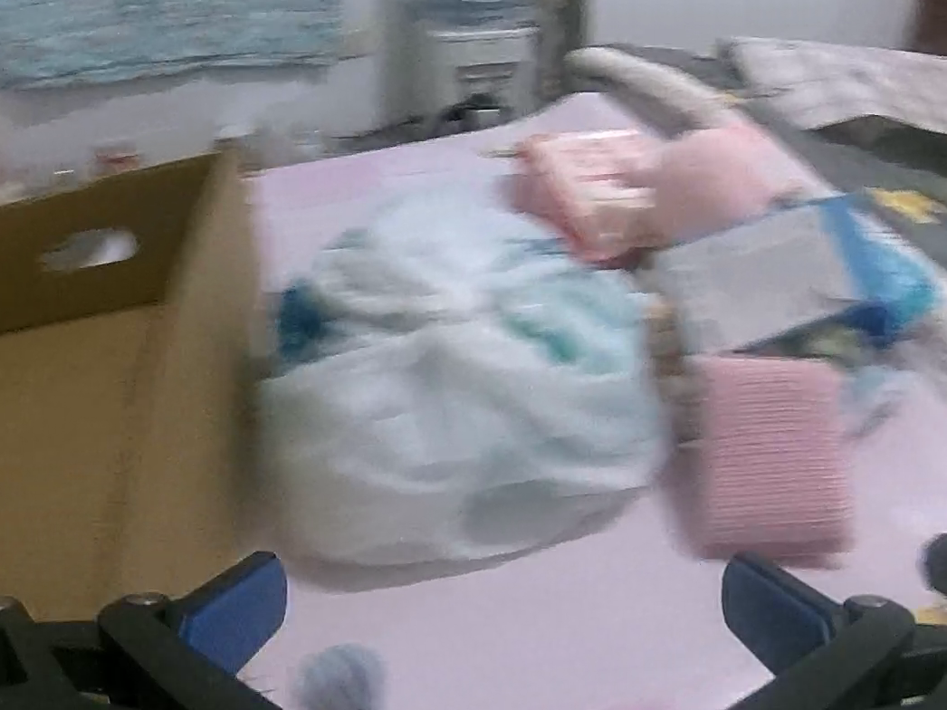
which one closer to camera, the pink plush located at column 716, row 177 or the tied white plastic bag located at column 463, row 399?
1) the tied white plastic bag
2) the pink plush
1
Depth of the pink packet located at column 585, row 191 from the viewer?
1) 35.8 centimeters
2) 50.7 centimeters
2
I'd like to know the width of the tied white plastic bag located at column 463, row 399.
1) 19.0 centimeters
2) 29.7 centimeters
1
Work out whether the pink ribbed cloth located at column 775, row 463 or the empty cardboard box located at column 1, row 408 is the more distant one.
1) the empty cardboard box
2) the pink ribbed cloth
1
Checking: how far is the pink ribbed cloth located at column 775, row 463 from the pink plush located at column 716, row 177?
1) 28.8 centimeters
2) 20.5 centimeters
2
